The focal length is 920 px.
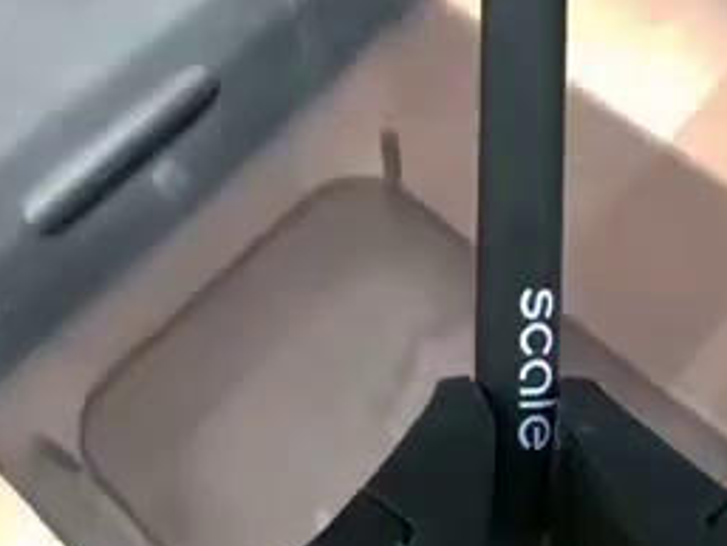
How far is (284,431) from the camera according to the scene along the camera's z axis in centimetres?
24.5

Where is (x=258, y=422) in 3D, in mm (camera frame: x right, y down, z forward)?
(-27, 40, 246)

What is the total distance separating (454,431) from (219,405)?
0.170 metres

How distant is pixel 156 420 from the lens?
250 millimetres

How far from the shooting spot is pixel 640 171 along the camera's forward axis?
0.272m

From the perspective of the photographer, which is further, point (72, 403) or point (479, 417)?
point (72, 403)

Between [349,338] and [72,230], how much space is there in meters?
0.091

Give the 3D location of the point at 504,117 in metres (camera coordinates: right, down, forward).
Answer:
(0.015, -0.017, 0.097)

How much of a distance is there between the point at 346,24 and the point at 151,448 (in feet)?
0.487

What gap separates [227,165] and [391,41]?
7.0cm

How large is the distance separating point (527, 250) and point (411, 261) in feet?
0.553

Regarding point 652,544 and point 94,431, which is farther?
point 94,431

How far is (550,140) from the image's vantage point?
9.6 cm

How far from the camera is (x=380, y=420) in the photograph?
0.244m

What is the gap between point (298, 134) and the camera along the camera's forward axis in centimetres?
28.9

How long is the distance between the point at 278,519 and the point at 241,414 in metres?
0.030

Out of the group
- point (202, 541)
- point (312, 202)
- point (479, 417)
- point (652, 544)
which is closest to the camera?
point (652, 544)

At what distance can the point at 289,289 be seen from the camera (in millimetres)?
264

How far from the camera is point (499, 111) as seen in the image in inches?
3.83

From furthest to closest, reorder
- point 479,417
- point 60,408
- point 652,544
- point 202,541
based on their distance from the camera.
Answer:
1. point 60,408
2. point 202,541
3. point 479,417
4. point 652,544

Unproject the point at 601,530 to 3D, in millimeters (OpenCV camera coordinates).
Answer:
(19, 21, 73)

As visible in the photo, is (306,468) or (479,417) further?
(306,468)

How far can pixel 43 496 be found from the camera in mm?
243
